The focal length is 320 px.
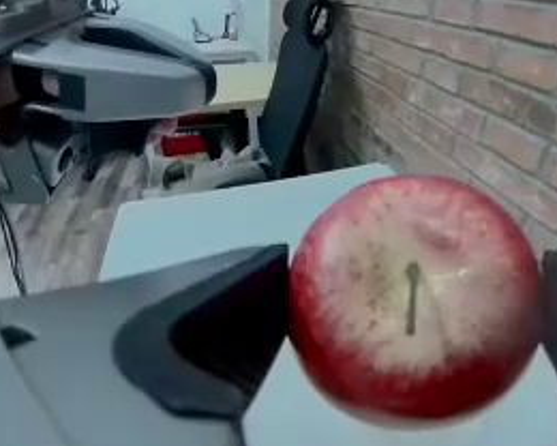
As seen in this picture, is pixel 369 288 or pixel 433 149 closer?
pixel 369 288

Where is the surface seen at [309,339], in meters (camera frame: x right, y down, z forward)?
(0.007, 0.029, 0.087)

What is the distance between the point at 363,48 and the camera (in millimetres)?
769

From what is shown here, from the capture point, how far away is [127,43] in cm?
18.4

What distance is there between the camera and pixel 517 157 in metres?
0.364

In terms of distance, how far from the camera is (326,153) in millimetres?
1281

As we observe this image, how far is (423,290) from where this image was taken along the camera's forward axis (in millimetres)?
72

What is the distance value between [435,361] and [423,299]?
15 mm

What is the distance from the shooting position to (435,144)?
55.5 centimetres

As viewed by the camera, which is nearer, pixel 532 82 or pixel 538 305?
pixel 538 305

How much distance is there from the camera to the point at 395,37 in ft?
1.957

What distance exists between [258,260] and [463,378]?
57 millimetres

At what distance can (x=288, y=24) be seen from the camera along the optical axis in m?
1.016

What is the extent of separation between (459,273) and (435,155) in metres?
0.571

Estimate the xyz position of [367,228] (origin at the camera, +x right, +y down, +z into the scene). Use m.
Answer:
(0.021, 0.002, 0.080)

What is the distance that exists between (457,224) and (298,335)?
0.165 feet

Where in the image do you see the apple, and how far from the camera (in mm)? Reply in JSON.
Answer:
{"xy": [414, 290], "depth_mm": 73}

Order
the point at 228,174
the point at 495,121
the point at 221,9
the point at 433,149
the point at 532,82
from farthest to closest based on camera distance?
1. the point at 221,9
2. the point at 228,174
3. the point at 433,149
4. the point at 495,121
5. the point at 532,82
